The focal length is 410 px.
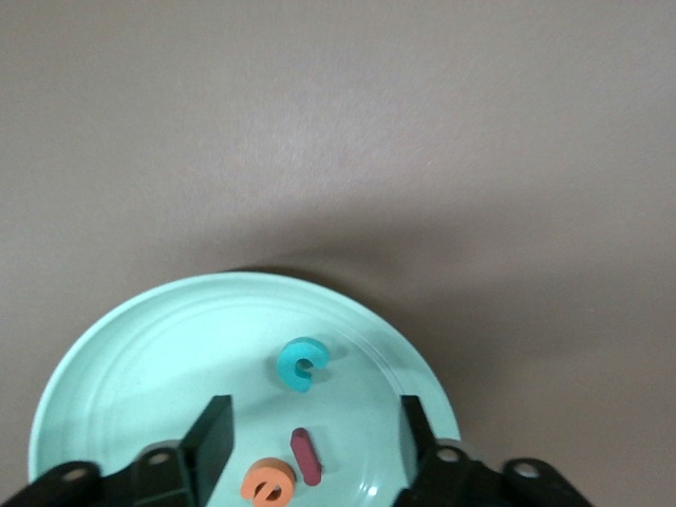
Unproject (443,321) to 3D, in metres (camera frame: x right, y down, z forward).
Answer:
(0.050, 0.031, 0.203)

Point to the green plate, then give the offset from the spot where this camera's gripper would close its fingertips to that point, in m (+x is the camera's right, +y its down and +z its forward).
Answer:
(137, 358), offset (-0.087, -0.014, 0.030)

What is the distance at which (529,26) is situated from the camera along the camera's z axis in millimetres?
183

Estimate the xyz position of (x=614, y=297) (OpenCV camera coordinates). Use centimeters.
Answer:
(13.6, 2.0, 20.2)

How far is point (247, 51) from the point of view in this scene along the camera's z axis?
18.4cm

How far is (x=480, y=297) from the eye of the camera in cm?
20.1

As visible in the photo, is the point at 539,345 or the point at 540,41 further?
the point at 539,345

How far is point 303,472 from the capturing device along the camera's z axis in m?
0.20

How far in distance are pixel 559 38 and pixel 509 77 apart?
0.03 m

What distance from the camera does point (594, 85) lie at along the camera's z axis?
0.19 meters

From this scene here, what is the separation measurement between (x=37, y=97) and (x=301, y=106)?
0.397ft

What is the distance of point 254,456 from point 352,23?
213mm

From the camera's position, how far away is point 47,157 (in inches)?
7.47

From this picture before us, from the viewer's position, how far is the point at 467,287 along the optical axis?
0.20m

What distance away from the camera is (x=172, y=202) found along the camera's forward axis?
19.3 centimetres

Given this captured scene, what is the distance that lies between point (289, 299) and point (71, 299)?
111mm
